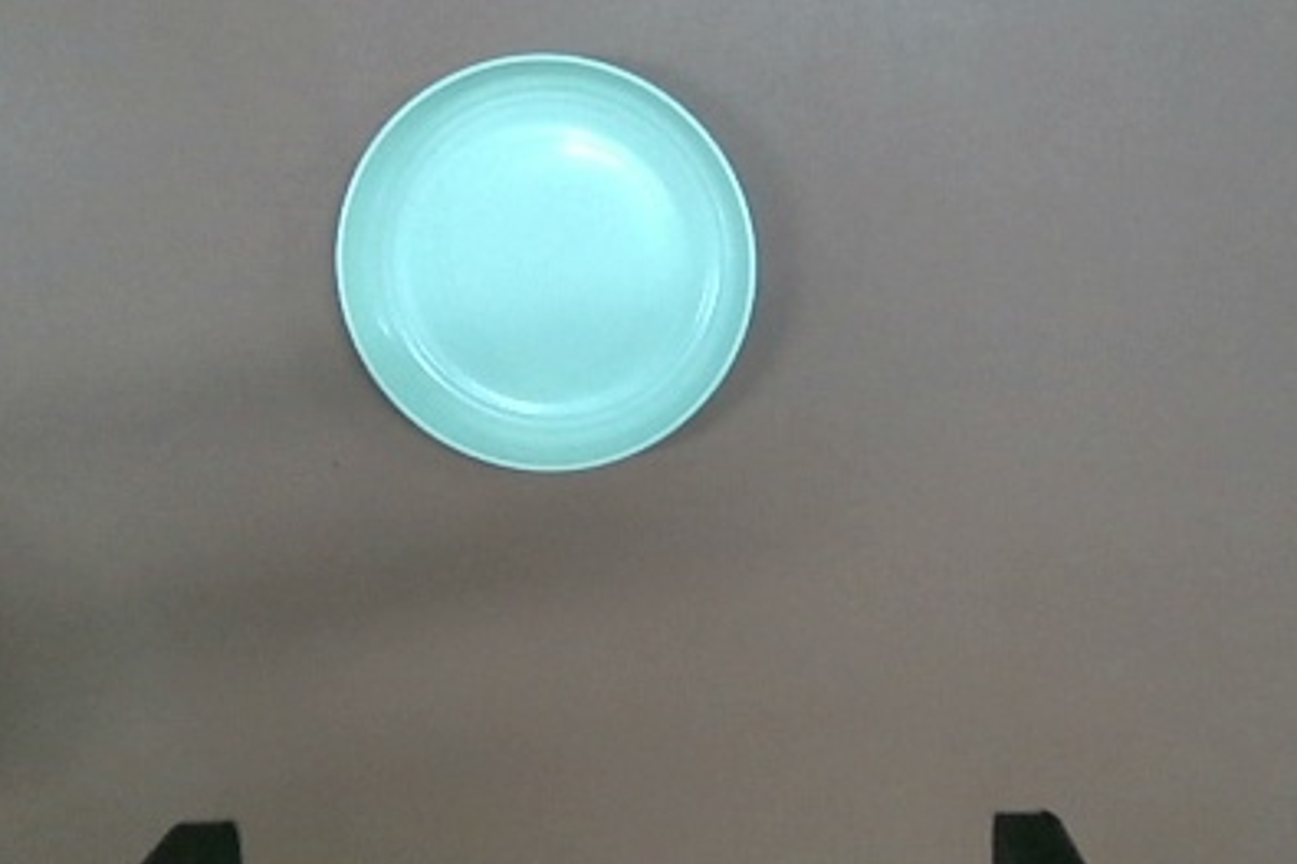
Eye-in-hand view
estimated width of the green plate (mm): 196
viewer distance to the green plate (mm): 611
